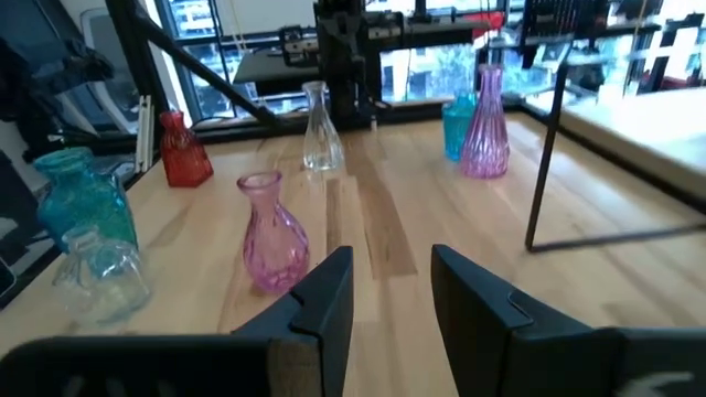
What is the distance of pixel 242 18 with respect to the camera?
2.964 meters

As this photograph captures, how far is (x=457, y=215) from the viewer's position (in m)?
0.428

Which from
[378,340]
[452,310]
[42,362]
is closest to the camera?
[42,362]

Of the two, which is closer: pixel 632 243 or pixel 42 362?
pixel 42 362

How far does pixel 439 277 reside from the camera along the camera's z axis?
0.307 feet

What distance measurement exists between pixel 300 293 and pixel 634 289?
344mm

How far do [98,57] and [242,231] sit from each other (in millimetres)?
710

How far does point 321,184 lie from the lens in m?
0.528

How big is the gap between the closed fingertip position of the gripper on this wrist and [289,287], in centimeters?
23.7

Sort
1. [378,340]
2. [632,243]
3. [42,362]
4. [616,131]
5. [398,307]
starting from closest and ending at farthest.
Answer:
[42,362]
[616,131]
[378,340]
[398,307]
[632,243]

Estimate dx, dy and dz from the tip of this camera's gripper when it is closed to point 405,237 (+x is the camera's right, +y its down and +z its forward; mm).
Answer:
(40, 24, 287)

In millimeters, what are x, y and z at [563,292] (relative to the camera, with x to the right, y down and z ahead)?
(176, 81, 307)

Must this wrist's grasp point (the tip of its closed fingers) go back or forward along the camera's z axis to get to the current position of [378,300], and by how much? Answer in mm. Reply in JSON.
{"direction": "forward", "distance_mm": 209}

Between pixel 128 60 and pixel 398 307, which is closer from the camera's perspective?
pixel 398 307

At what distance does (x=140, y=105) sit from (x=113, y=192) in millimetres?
392

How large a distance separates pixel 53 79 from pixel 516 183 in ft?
2.881

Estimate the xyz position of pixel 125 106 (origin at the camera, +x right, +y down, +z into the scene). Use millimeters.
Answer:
(-1347, -532, 2033)

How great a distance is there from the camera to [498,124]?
1.581ft

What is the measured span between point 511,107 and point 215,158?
0.607m

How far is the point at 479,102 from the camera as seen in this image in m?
0.484

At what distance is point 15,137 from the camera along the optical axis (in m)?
0.702

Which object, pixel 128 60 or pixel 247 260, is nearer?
pixel 247 260

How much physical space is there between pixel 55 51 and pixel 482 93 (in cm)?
86.2

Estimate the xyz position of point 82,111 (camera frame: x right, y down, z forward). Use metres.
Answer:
(-1.662, -0.522, 2.116)

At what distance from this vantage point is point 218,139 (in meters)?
0.730

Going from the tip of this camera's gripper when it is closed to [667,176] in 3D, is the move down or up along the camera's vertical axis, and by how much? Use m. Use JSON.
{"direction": "up", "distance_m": 0.031}

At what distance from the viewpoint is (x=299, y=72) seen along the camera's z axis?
104.6cm
